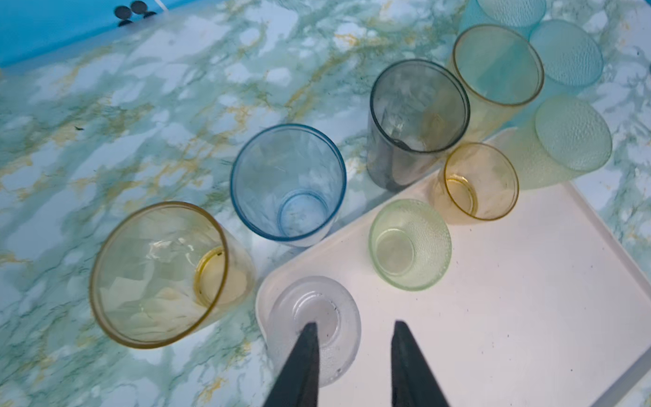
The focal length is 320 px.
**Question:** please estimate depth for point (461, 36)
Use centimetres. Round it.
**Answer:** Depth: 26 centimetres.

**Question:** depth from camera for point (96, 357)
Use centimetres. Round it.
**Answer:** Approximately 34 centimetres.

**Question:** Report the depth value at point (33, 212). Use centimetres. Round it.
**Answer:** Roughly 37 centimetres from the viewpoint.

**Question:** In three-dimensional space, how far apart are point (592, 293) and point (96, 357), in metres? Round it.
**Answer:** 0.51 metres

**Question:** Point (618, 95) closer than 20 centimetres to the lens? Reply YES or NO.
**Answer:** NO

